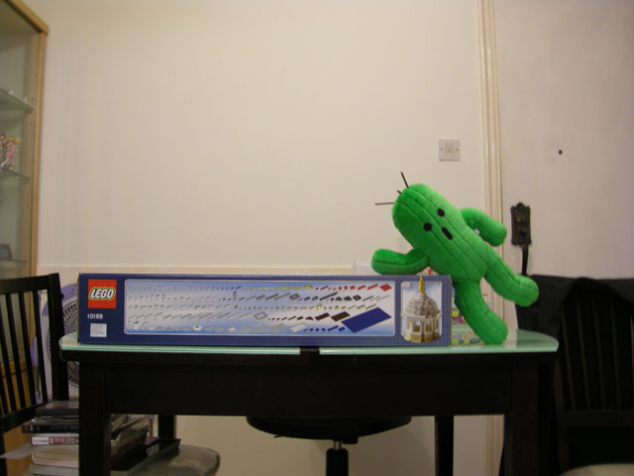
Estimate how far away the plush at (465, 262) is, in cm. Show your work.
Opposite edges: (392, 206), (536, 300)
True span ≈ 28.1 cm
Span in pixels = √((536 − 392)² + (300 − 206)²) = 172 px
Focal length ≈ 660 px
Depth = focal length × true span / span in pixels = 660 × 28.1 / 172 = 107.8 cm
